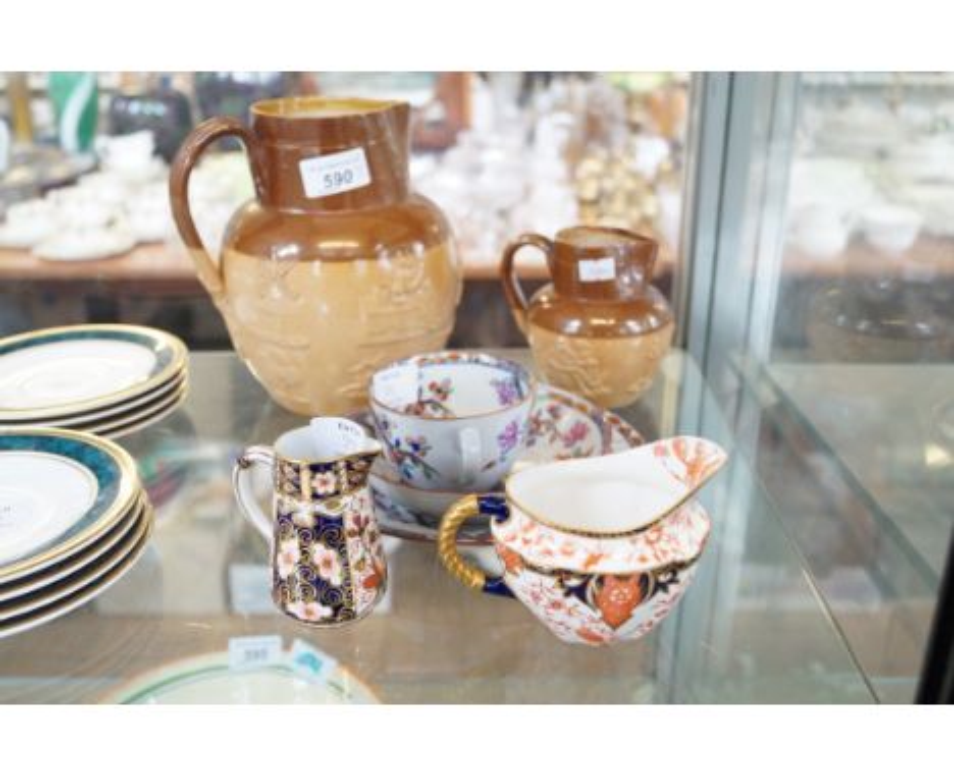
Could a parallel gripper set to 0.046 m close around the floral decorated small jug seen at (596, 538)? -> No
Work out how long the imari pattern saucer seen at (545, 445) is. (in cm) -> I'd say 14.3 cm.
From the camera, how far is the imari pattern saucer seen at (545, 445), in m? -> I'd estimate 0.796 m.
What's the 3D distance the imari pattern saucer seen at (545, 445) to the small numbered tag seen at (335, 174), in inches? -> It's about 7.4 in.
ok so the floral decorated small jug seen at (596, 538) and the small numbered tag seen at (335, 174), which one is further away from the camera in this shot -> My answer is the small numbered tag.
